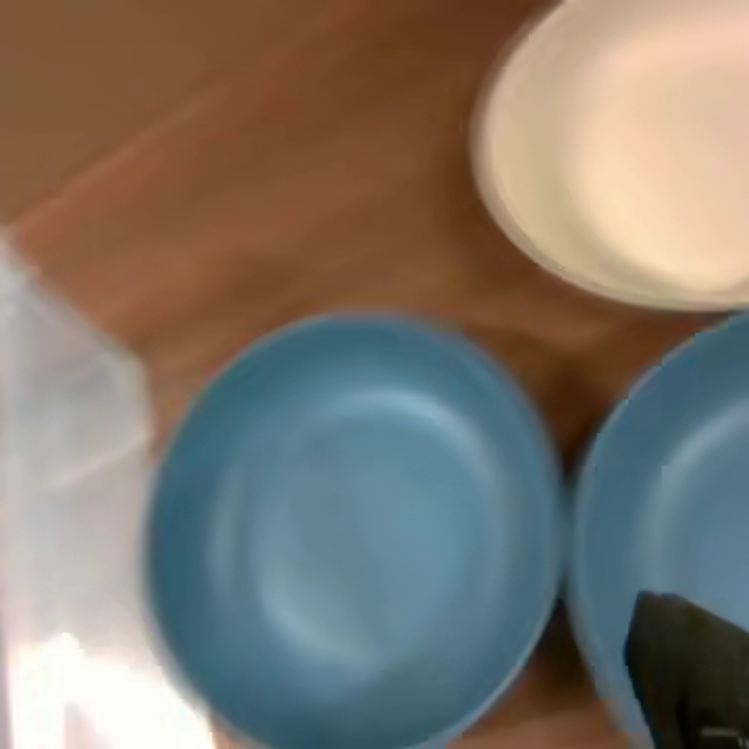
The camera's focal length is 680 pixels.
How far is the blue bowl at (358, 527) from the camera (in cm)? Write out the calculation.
Physical size ≈ 19.6 cm
Edges: (148, 532), (560, 532)
Apparent size = 560 - 148 = 412 px
Depth = focal length × physical size / apparent size = 680 × 19.6 / 412 = 32.3 cm
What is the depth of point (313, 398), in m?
0.37
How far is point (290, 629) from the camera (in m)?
0.34
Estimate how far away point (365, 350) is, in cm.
34.6
